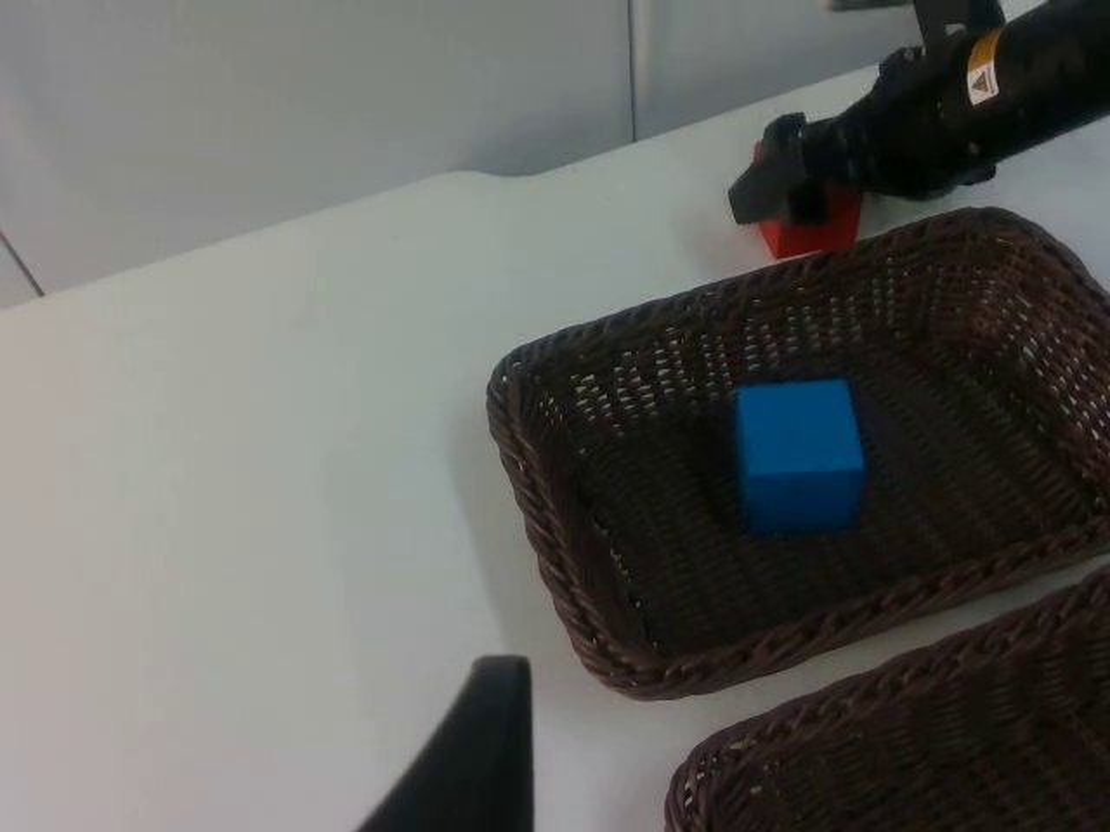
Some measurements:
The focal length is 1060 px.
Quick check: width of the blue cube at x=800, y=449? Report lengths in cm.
5cm.
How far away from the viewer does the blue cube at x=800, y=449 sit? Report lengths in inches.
18in.
